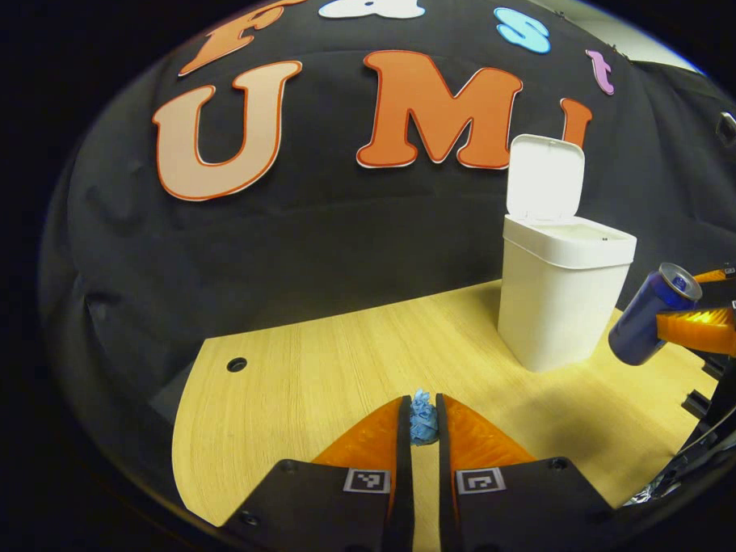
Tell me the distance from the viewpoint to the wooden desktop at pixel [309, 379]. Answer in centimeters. Looks like 46.0 centimeters.
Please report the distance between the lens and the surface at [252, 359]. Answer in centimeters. The camera is 52.6 centimeters from the surface at [252, 359].
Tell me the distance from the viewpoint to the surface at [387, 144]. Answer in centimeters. Close to 41.8 centimeters.
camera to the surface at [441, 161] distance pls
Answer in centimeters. It's 45.4 centimeters away.
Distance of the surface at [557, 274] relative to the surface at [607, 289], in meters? Just about 0.114 meters.
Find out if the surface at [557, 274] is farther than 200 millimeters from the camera Yes
